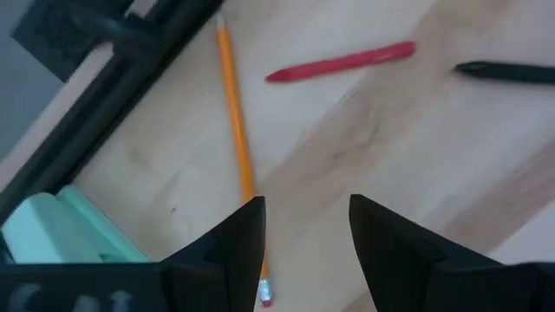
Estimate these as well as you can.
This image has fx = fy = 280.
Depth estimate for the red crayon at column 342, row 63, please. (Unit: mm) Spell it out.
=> One hundred sixty-four millimetres
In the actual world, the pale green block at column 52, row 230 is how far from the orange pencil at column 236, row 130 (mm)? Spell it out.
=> One hundred eighteen millimetres
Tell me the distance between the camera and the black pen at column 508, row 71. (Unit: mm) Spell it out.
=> One hundred fifty-three millimetres
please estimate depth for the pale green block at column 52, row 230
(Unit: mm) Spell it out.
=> One hundred fifty-six millimetres
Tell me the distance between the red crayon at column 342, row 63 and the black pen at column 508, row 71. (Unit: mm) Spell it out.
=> Ninety-one millimetres
